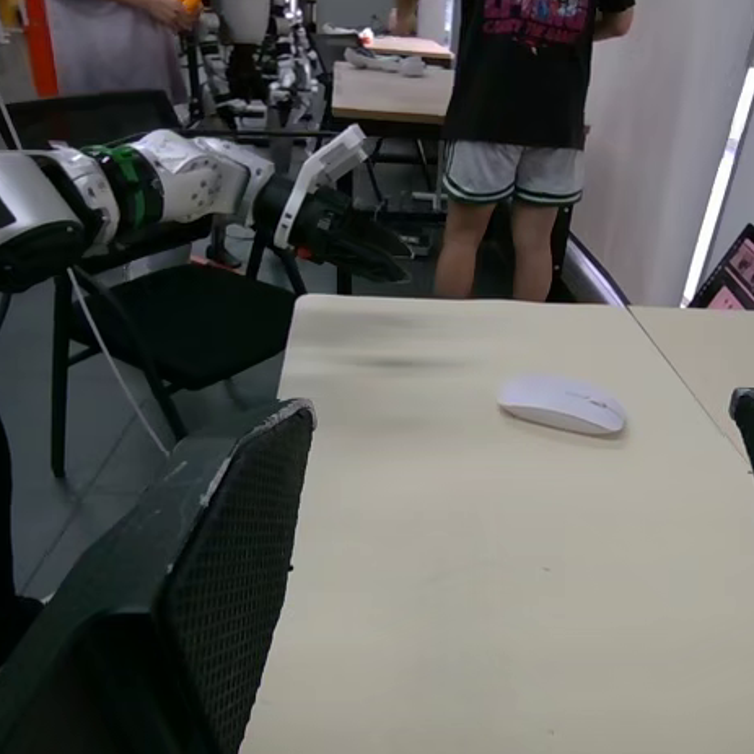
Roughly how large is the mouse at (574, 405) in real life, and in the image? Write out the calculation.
Actual size ≈ 10.9 cm
Opposite edges: (500, 391), (626, 416)
Size in pixels = √((626 - 500)² + (416 - 391)²) = 128 px
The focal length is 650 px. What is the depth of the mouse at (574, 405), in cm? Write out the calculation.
Distance = focal length · actual size / size in pixels = 650 · 10.9 / 128 = 55.4 cm
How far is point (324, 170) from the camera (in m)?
0.523
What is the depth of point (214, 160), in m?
0.492
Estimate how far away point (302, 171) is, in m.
0.523
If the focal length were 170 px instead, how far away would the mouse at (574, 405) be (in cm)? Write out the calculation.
Distance = focal length · actual size / size in pixels = 170 · 10.9 / 128 = 14.5 cm
